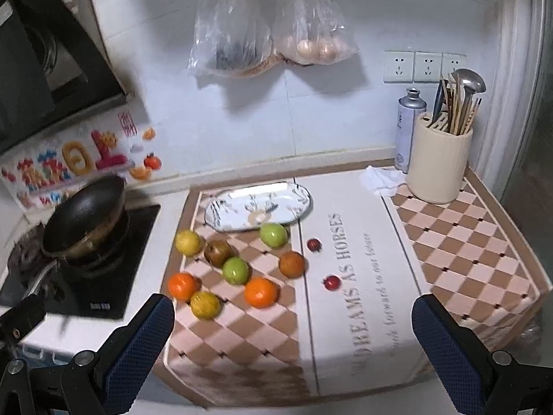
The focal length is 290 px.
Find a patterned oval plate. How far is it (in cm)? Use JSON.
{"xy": [258, 206], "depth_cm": 75.8}
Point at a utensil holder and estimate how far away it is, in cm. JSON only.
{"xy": [439, 163], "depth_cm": 61.6}
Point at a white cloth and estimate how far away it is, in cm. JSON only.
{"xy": [381, 180], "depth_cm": 77.1}
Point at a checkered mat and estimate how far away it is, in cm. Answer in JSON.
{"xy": [248, 335], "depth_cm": 50.2}
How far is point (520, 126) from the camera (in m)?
0.60
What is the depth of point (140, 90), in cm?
65.4
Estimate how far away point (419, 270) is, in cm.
56.1
